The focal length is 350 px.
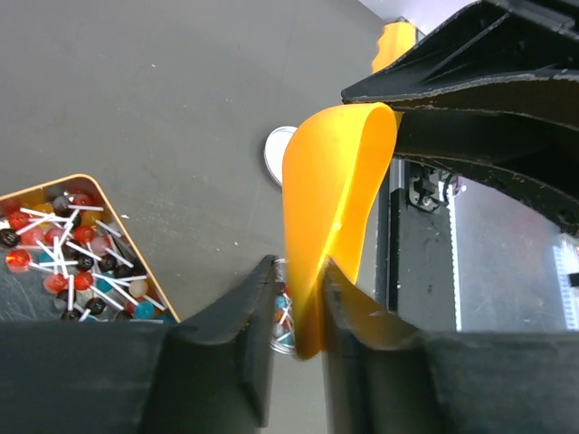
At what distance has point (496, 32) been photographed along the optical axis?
0.508 feet

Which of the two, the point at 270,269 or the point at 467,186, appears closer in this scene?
the point at 270,269

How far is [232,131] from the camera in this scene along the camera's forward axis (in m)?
0.398

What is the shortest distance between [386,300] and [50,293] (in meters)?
0.369

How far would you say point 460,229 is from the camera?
584 mm

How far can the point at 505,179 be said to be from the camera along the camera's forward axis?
16.7 centimetres

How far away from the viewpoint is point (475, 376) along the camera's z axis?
0.031m

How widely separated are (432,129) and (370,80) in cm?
4.3

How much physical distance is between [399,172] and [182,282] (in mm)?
371

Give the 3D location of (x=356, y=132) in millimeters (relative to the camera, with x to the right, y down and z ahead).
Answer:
(24, -33, 136)

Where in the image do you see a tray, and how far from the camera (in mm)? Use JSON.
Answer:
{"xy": [127, 240], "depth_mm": 286}

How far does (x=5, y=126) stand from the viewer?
280 millimetres

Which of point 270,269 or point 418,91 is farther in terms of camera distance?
point 418,91

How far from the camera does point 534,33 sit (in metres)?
0.142

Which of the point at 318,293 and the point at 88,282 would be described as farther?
the point at 88,282

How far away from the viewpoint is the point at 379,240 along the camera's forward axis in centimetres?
48.6

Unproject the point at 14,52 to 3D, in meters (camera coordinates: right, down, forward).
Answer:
(-0.238, -0.140, 0.298)

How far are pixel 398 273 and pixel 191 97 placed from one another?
338 millimetres
